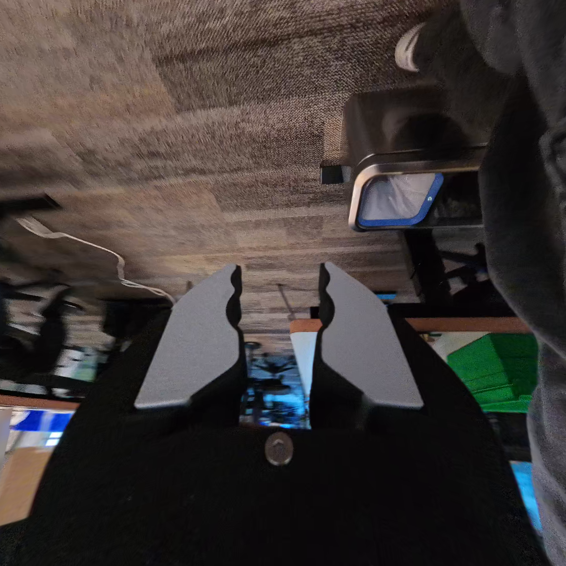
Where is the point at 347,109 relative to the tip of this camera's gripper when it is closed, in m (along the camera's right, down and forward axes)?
(0.206, -0.540, 0.608)

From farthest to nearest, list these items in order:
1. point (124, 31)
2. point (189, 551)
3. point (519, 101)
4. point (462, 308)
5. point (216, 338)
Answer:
point (124, 31) > point (462, 308) > point (519, 101) > point (216, 338) > point (189, 551)

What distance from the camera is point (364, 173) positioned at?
0.551 meters

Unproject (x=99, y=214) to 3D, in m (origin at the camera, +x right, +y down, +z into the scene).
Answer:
(-0.924, -0.345, 1.195)

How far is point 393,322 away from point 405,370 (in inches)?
0.81

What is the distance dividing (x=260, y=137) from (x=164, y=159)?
396 millimetres

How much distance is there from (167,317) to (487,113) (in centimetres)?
68.4

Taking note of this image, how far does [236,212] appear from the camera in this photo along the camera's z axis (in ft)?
3.779

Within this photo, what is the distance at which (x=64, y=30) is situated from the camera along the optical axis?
0.633 m

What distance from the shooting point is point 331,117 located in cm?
78.5

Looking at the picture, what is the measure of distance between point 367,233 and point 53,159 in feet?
4.622

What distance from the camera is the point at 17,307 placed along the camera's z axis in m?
2.260

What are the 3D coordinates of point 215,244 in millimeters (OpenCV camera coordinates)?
(-385, -219, 1363)

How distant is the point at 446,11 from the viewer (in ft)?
1.775

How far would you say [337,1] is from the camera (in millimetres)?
573

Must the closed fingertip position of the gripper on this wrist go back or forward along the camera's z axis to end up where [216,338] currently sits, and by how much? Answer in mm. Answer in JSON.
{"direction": "back", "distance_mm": 64}

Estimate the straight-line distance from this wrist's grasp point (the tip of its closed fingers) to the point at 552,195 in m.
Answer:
0.170

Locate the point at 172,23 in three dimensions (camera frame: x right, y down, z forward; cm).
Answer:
(-28.5, -67.1, 61.3)

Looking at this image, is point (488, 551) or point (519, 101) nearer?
point (488, 551)

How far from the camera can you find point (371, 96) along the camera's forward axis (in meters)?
0.729

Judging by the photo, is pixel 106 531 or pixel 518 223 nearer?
pixel 106 531

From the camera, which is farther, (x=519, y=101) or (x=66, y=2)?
(x=66, y=2)

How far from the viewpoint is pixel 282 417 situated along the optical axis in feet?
12.424

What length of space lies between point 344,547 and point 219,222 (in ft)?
4.152

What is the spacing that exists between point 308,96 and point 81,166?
0.938m

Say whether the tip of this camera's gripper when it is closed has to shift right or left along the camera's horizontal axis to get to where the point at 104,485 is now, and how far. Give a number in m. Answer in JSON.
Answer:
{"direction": "left", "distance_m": 0.033}

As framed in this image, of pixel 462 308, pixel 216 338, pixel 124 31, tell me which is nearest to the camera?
pixel 216 338
